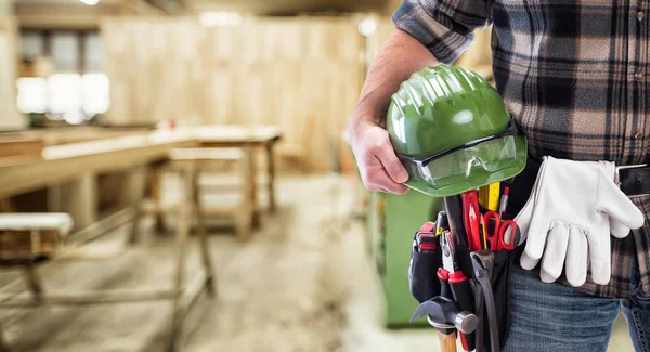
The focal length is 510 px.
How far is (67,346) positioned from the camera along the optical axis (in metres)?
2.52

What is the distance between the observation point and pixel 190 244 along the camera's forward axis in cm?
441

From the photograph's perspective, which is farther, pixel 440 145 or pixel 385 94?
pixel 385 94

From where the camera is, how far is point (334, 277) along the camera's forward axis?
11.6ft

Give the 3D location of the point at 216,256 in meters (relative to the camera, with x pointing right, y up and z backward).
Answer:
(-0.87, -0.64, -4.07)

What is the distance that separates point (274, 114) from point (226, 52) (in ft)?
4.36

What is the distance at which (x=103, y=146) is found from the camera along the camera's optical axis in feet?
7.24

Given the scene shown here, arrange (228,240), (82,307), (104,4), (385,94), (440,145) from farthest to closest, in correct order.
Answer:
(104,4) → (228,240) → (82,307) → (385,94) → (440,145)

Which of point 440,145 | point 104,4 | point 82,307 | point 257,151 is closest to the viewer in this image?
point 440,145

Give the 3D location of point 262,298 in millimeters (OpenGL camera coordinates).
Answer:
(-384, -754, -3158)

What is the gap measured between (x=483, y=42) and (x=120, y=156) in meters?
2.74

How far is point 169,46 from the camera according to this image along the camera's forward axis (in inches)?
348

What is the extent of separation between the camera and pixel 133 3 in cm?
1123

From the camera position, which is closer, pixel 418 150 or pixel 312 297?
pixel 418 150

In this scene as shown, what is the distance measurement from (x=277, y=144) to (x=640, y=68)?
25.2 ft

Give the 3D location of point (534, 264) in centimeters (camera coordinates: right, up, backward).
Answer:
(30, -13, -72)

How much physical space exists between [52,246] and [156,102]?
6719 mm

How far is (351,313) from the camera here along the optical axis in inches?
115

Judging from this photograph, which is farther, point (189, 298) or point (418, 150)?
point (189, 298)

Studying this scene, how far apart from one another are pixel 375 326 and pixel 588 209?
2.17 metres

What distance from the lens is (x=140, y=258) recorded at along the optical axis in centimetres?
402

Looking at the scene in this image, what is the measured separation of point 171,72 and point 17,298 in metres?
6.42

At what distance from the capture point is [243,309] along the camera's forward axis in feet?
9.81
